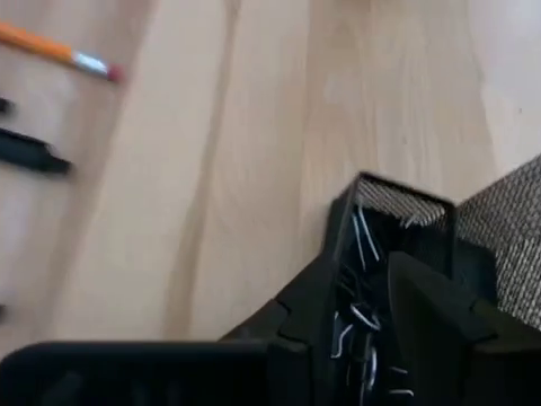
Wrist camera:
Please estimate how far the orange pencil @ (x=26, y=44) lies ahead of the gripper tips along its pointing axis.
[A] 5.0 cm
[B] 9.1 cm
B
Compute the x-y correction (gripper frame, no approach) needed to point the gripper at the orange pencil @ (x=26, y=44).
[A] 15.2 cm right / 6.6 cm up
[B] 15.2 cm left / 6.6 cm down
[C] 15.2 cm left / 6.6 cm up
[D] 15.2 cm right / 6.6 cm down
C
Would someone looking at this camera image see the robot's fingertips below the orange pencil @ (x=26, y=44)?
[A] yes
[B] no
A
